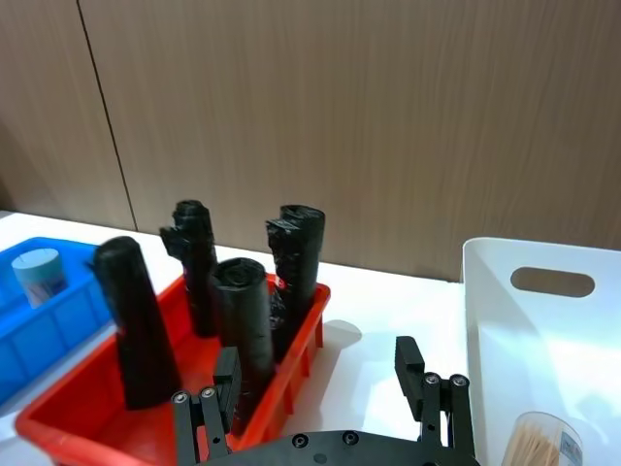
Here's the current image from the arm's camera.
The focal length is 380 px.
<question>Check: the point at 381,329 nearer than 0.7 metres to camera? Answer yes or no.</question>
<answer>Yes.</answer>
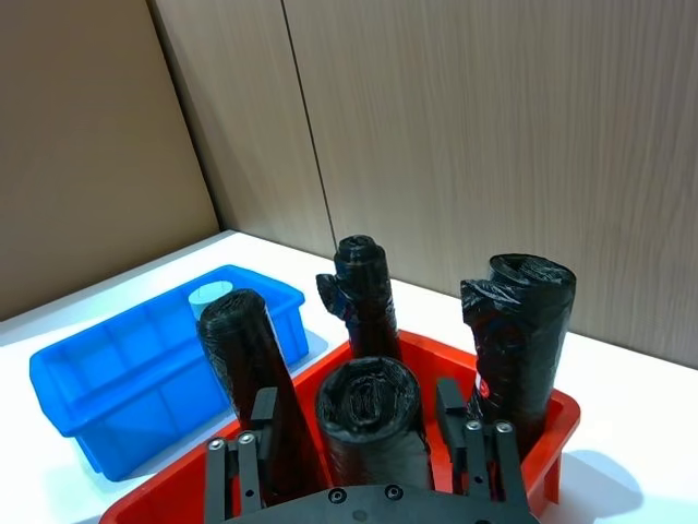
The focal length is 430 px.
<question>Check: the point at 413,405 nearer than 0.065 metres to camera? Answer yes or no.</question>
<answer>No.</answer>
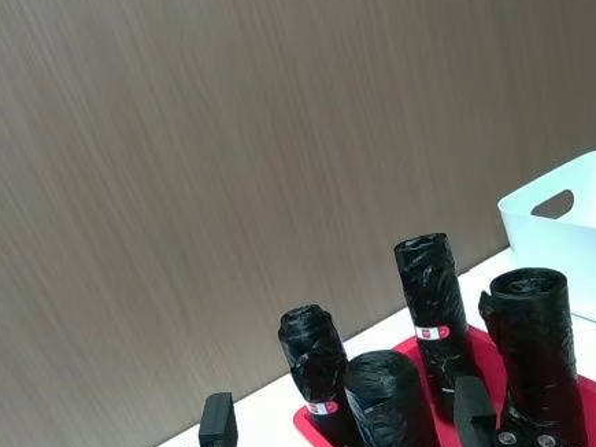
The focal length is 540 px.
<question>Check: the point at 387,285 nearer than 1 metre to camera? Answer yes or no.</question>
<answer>Yes.</answer>
